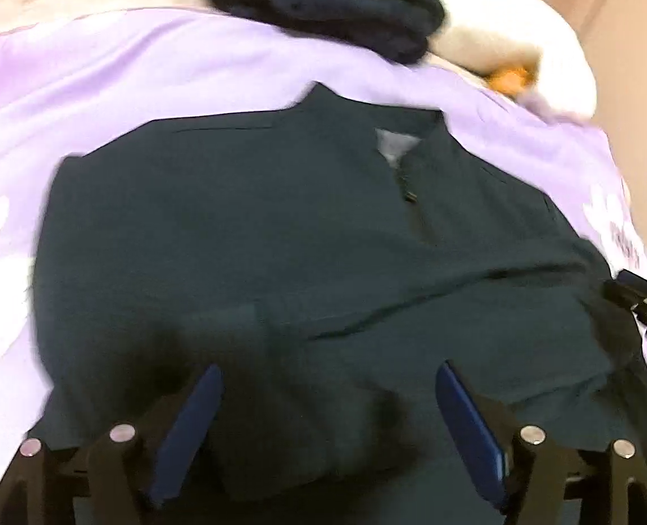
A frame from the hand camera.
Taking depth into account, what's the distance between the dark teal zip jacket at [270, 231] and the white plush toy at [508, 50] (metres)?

about 0.550 metres

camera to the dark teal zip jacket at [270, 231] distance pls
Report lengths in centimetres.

about 20.8 centimetres

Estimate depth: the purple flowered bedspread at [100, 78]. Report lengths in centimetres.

about 26.8 centimetres

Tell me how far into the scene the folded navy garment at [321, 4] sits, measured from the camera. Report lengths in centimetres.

about 31.5 centimetres

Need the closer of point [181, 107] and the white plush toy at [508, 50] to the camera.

point [181, 107]

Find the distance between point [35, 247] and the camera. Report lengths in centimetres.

about 14.2 centimetres

